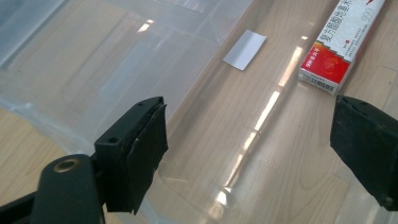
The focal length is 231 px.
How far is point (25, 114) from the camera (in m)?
0.32
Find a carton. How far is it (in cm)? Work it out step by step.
Location: (348, 30)
Edges: (328, 18), (364, 38)
Size in pixels = sqrt((364 - 328)**2 + (38 - 18)**2) = 41 px
True size ~ 4.0 cm
Depth = focal length * true size / size in pixels = 231 * 4.0 / 41 = 22.5 cm
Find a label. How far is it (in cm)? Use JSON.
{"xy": [244, 49], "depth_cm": 27.7}
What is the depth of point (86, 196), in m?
0.05
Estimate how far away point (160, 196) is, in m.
0.23
